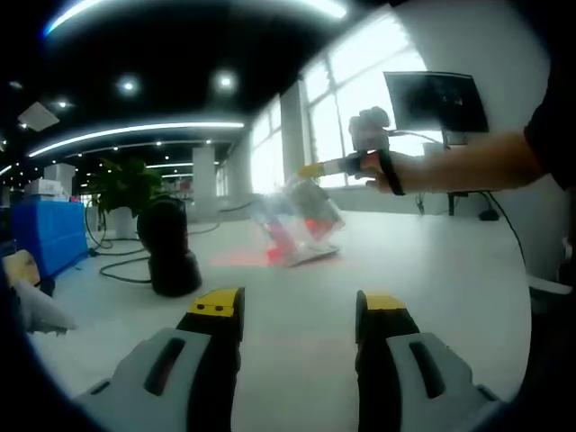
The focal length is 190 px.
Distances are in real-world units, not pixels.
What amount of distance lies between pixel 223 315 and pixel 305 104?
113.10 inches

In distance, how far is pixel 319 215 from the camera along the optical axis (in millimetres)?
372

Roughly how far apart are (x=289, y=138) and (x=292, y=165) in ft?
1.465

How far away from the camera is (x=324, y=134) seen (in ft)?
7.201

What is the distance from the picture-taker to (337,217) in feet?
1.207

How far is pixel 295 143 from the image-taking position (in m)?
2.686

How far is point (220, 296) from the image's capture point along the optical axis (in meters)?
0.104

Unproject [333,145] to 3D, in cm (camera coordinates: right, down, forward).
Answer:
(46.2, -82.5, 208.4)

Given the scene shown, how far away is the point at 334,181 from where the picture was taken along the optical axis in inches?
86.30

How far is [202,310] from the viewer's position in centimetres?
8.9

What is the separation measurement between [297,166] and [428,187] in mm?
2573

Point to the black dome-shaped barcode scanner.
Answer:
(168,247)

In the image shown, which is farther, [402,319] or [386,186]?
[386,186]

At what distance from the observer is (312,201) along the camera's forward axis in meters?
0.370

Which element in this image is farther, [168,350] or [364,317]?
[364,317]

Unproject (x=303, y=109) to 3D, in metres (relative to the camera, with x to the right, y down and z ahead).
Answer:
(0.144, -1.530, 2.432)

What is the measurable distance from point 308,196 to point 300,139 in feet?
7.995

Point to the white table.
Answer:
(450, 270)
